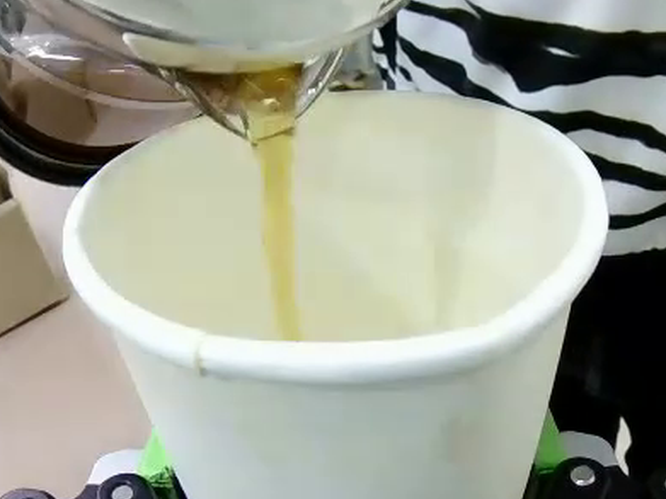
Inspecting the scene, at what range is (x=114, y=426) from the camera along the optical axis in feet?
1.095

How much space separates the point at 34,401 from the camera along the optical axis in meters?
0.361

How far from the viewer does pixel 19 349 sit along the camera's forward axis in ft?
1.351

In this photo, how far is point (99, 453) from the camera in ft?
1.038

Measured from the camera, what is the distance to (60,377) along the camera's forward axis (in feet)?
1.239

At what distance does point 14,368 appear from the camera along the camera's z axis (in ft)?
1.285

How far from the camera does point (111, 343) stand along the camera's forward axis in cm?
40.2

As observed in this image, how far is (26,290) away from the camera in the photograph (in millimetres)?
433

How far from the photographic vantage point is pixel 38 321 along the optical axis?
43.9 cm
